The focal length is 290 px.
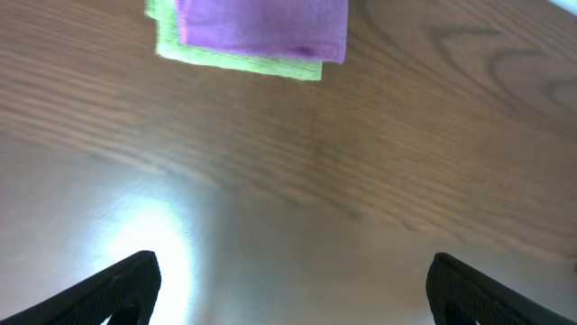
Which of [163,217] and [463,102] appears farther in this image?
[463,102]

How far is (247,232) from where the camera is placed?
1.128 feet

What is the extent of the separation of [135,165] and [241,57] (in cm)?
15.6

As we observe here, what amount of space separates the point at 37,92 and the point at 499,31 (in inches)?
21.08

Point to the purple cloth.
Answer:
[262,26]

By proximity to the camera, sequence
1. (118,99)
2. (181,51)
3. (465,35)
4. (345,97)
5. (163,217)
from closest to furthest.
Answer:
(181,51) → (118,99) → (163,217) → (345,97) → (465,35)

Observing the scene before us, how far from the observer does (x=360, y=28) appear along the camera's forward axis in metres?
0.34

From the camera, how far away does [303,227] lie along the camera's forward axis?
1.181ft

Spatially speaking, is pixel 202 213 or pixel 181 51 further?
pixel 202 213

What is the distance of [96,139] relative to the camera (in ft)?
0.96

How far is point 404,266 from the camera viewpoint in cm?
40.5

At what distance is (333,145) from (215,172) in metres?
0.14

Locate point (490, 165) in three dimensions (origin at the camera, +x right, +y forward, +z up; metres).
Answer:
(0.283, 0.411, -0.004)

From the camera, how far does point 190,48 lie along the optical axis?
0.879ft

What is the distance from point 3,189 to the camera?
0.917 ft

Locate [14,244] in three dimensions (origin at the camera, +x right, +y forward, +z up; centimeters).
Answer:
(-27.5, 28.9, -8.1)

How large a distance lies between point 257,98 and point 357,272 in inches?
10.16

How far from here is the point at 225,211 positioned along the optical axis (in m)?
0.33
